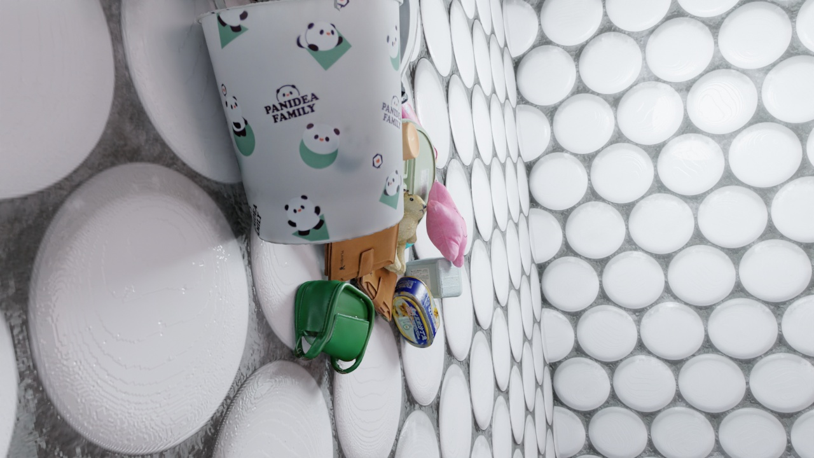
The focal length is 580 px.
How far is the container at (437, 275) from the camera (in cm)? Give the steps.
Edges: (404, 275), (461, 275)
Actual size ≈ 11.9 cm
Apparent size = 461 − 404 = 57 px
Depth = focal length × actual size ÷ apparent size = 580 × 11.9 ÷ 57 = 121.1 cm
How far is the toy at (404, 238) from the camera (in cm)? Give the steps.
Edges: (417, 195), (396, 274)
Actual size ≈ 14.7 cm
Apparent size = √((417 − 396)² + (274 − 195)²) = 82 px
Depth = focal length × actual size ÷ apparent size = 580 × 14.7 ÷ 82 = 104.0 cm
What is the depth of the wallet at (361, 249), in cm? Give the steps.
Edges: (324, 266), (396, 246)
Actual size ≈ 11.5 cm
Apparent size = √((396 − 324)² + (266 − 246)²) = 75 px
Depth = focal length × actual size ÷ apparent size = 580 × 11.5 ÷ 75 = 88.9 cm
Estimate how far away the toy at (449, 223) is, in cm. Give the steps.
Edges: (437, 180), (459, 267)
Actual size ≈ 17.5 cm
Apparent size = √((459 − 437)² + (267 − 180)²) = 90 px
Depth = focal length × actual size ÷ apparent size = 580 × 17.5 ÷ 90 = 112.8 cm
